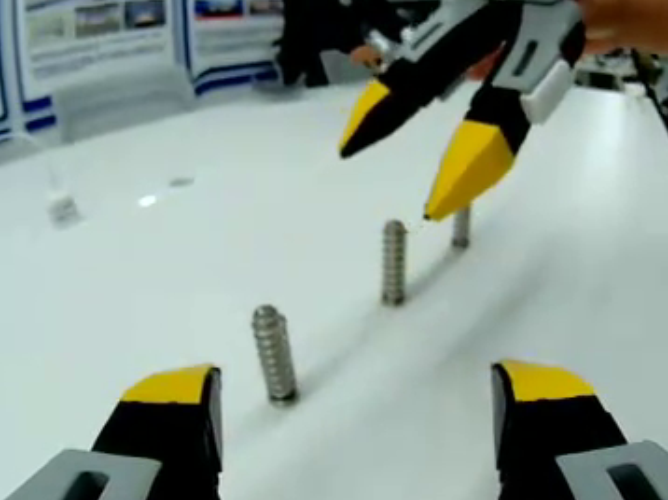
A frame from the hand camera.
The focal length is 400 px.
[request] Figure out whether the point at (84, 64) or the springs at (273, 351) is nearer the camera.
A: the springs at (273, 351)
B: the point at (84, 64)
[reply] A: the springs at (273, 351)
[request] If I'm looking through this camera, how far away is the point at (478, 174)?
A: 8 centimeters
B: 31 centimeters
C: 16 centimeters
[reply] C: 16 centimeters
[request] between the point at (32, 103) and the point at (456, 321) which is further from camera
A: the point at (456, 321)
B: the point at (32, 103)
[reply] B: the point at (32, 103)
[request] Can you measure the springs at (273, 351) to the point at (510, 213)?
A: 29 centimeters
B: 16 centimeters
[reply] A: 29 centimeters
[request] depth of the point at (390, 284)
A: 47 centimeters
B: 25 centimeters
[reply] B: 25 centimeters
